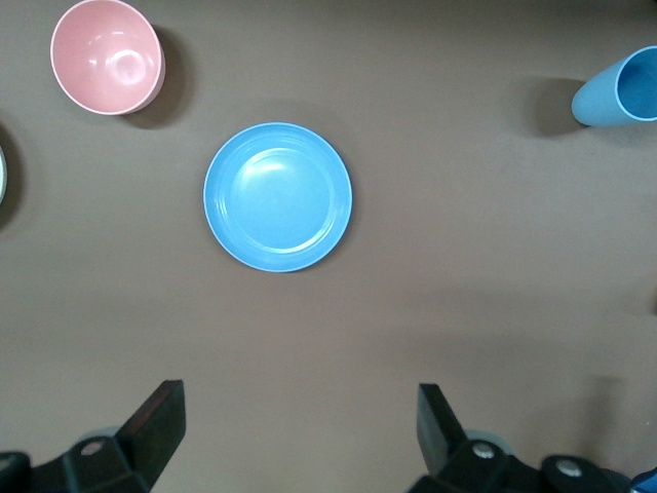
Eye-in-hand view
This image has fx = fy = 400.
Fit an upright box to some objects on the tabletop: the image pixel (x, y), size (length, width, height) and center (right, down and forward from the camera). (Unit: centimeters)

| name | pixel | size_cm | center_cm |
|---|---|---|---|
| blue plate | [277, 197] | [19.6, 19.4, 1.8] | [-6.8, -6.5, 54.8] |

